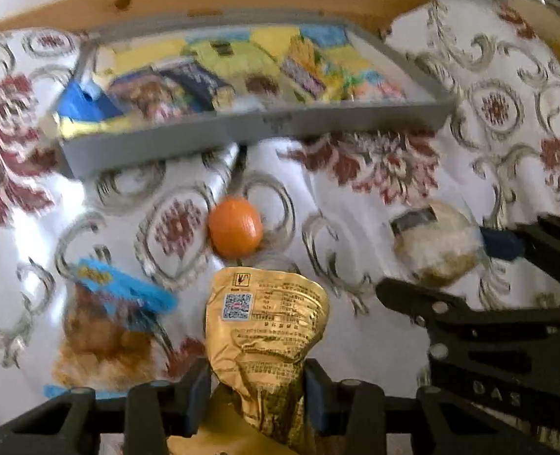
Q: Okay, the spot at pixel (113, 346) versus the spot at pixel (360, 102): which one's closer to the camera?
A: The spot at pixel (113, 346), by the look of it.
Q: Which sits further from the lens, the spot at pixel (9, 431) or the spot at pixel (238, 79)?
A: The spot at pixel (238, 79) sits farther back.
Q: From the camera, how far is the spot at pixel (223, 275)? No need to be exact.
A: 0.16 metres or so.
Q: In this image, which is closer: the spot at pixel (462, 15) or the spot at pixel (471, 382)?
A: I'd say the spot at pixel (471, 382).
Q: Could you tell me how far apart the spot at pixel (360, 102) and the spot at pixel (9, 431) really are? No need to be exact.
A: They're about 0.30 metres apart.
